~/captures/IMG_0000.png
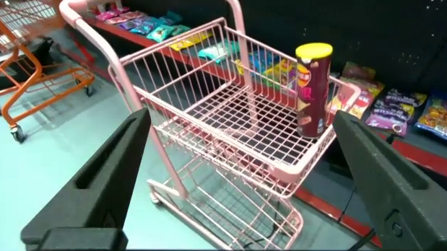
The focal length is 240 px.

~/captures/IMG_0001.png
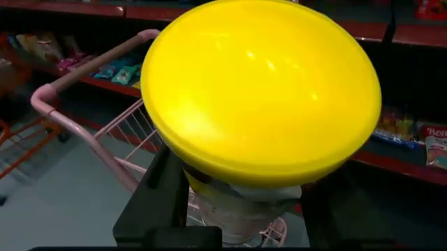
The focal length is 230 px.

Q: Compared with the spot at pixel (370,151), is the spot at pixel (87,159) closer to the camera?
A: No.
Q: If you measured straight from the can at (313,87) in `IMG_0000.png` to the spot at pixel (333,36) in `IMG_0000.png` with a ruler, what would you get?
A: 0.552 m
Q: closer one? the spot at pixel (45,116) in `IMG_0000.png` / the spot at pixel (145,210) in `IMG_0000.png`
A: Closer: the spot at pixel (145,210) in `IMG_0000.png`
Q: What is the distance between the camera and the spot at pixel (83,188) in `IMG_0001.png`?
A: The spot at pixel (83,188) in `IMG_0001.png` sits about 1.351 m away.
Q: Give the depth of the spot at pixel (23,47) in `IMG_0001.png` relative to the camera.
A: The camera is 1.541 m from the spot at pixel (23,47) in `IMG_0001.png`.
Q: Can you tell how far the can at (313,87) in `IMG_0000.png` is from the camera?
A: 0.470 m or so.
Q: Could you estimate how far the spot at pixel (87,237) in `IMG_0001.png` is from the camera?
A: Close to 1.162 m.
